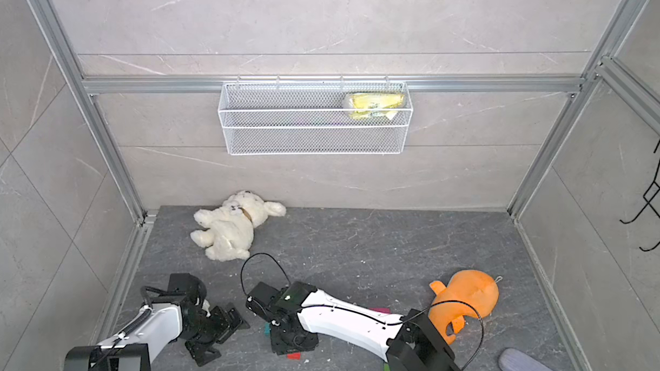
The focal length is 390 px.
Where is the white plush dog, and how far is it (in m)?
(225, 234), 1.043 m
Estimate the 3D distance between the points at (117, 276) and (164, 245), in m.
0.162
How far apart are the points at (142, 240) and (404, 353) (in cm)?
91.8
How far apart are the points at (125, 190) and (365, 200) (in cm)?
73.0
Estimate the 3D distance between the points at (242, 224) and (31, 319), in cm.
52.2
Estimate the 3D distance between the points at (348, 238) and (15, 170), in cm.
80.4
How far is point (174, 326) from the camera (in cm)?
65.6
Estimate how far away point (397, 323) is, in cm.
59.2
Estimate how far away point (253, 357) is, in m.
0.931
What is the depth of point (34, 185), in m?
0.807
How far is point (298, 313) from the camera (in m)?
0.678
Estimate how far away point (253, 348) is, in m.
0.945
